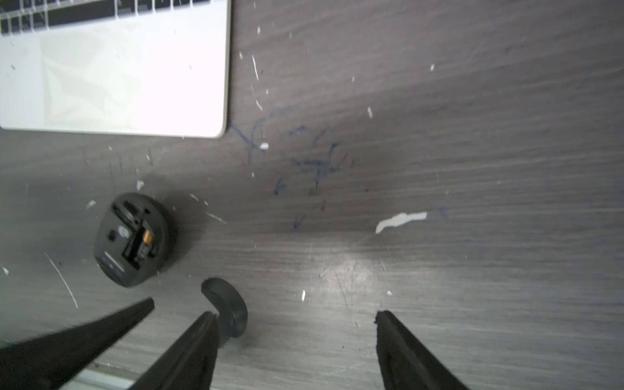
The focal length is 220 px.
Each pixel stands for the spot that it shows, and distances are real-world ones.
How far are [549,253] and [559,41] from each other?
110 mm

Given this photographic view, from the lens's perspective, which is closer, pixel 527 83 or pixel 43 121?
pixel 527 83

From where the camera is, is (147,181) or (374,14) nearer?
(374,14)

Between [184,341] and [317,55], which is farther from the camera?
[317,55]

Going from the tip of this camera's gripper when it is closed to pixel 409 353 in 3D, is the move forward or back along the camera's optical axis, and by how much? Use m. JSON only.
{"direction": "back", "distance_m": 0.026}

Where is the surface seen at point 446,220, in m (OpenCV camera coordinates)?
(0.095, 0.014, 0.141)

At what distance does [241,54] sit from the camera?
16.6 centimetres

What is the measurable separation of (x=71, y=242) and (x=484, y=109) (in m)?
0.394

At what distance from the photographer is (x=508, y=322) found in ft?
0.452

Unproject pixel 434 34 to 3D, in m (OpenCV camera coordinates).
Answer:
(0.082, -0.092, 0.133)

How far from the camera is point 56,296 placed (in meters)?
0.261

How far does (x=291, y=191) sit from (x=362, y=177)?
0.053 m

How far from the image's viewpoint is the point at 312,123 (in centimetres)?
15.8

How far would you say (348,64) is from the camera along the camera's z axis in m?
0.147

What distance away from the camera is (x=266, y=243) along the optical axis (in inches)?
7.01

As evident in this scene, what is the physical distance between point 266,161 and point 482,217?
14.9cm

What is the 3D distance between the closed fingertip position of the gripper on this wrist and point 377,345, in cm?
3.5

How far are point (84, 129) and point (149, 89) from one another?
91 millimetres

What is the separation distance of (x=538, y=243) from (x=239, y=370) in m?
0.243

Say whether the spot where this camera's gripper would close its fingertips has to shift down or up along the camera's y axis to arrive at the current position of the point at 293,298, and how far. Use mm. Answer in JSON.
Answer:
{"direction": "down", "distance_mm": 26}

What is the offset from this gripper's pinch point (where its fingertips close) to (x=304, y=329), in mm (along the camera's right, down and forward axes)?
(3, 50, 82)

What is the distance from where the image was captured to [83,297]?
0.248 metres

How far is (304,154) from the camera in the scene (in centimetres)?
16.2

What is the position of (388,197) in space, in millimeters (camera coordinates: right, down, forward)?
(60, 0, 149)

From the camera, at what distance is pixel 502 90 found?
127 millimetres

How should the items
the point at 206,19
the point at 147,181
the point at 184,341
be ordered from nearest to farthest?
the point at 184,341 → the point at 206,19 → the point at 147,181

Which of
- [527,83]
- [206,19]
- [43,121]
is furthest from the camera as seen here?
[43,121]
